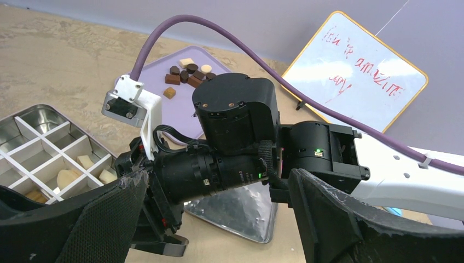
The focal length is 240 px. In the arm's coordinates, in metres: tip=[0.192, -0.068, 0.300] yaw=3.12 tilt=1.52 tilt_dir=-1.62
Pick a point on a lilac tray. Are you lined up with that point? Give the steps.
Lilac tray: pixel (179, 119)
Spot straight below the gripper: (156, 261)
Gap right in the picture ≈ -0.007 m, ignoring height (the point only appears right of the landing spot because of the viewpoint)
Gap up in the picture ≈ 0.286 m
Picture right, in the arm's axes = (cos(yaw), sin(yaw)) = (cos(3.12), sin(3.12)) = (-1.000, 0.022)
Picture up, in the arm's axes = (-sin(yaw), cos(yaw)) = (-0.022, -1.000)
Move = gap right × picture right + gap up × picture up = -0.007 × (-1.000, 0.022) + 0.286 × (-0.022, -1.000) = (0.001, -0.286) m
Target = tip + move = (0.192, -0.068) + (0.001, -0.286) = (0.193, -0.354) m
Length of the move = √(0.001² + (-0.286)²) = 0.286 m
Lined up (within 0.02 m)? 0.286 ≥ 0.02, so no
